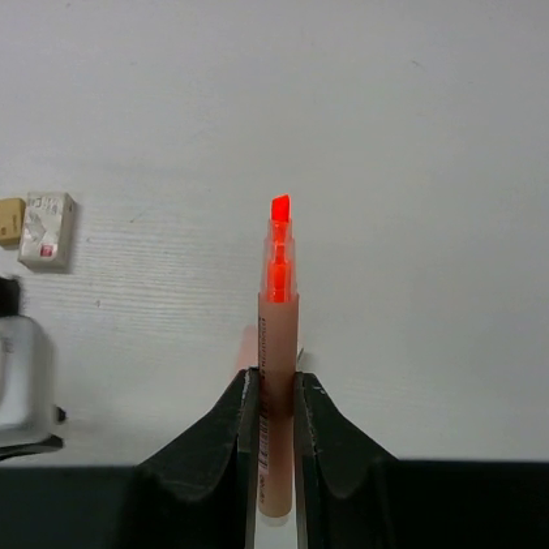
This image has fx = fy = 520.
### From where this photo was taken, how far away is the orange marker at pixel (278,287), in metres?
0.123 metres

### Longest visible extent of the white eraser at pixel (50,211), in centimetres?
5.7 centimetres

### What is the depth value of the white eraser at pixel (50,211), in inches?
14.7 inches

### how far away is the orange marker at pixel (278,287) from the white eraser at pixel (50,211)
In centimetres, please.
30.6 centimetres

